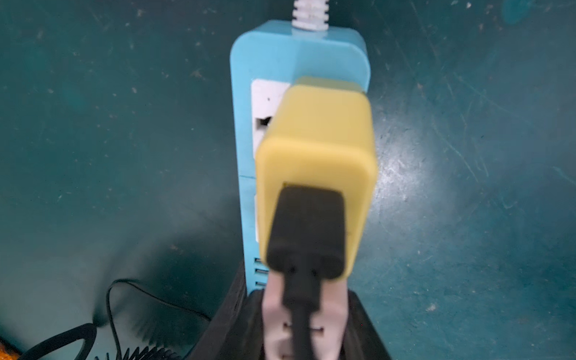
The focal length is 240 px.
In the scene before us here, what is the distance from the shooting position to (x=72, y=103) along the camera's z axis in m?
0.161

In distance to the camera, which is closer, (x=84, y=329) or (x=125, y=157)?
(x=125, y=157)

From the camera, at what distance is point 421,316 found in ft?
0.693

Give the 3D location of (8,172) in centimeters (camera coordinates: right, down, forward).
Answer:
(-22.0, -0.6, 19.9)

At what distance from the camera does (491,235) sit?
162mm

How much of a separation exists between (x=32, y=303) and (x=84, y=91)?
0.915ft

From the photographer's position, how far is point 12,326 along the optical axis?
12.94 inches

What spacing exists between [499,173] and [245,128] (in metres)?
0.148

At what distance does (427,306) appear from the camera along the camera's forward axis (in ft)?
0.670

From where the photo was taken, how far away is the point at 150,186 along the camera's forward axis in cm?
18.4

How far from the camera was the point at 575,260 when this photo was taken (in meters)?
0.161

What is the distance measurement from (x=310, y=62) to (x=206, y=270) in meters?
0.194

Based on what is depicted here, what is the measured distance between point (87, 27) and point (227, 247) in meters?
0.160

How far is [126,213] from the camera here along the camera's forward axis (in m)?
0.202

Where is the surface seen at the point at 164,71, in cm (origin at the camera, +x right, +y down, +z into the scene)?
(-7.1, -5.9, 14.1)

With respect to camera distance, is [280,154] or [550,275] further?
[550,275]

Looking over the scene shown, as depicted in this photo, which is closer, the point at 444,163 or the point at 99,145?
the point at 444,163

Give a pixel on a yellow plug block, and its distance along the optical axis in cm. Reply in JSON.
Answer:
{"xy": [317, 134], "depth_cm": 6.4}
